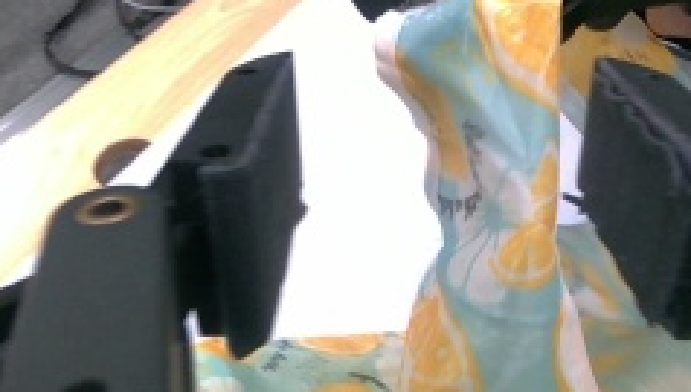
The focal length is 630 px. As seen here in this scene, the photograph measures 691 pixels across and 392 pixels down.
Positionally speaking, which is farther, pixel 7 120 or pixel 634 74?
pixel 7 120

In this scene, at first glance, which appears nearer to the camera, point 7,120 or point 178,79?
point 178,79

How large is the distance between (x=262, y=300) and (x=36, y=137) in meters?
0.47

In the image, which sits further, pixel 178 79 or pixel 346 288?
pixel 178 79

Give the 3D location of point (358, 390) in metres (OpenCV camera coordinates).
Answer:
(0.007, 0.100, 0.331)

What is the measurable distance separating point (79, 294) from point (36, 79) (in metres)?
1.46

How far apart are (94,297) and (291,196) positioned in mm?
44

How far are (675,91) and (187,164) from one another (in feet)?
0.25

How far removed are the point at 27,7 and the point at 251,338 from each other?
5.423 feet

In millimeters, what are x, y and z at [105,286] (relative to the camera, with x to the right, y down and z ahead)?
(-24, 9, 65)

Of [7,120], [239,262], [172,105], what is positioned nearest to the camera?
[239,262]

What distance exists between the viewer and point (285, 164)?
102 mm

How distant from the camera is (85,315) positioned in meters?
0.06

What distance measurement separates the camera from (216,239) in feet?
0.27

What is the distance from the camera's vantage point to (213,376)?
13.11 inches

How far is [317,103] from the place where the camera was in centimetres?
50.2

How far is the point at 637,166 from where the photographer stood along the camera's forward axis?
90 mm

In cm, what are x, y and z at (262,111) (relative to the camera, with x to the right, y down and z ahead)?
(-1.2, -1.3, 9.4)

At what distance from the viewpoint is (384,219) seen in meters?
0.44

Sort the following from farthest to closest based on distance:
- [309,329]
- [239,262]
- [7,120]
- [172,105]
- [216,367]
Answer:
[7,120] → [172,105] → [309,329] → [216,367] → [239,262]

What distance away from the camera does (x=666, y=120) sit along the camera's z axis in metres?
0.09

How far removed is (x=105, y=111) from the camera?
0.51m

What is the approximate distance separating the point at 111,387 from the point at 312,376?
0.29 metres
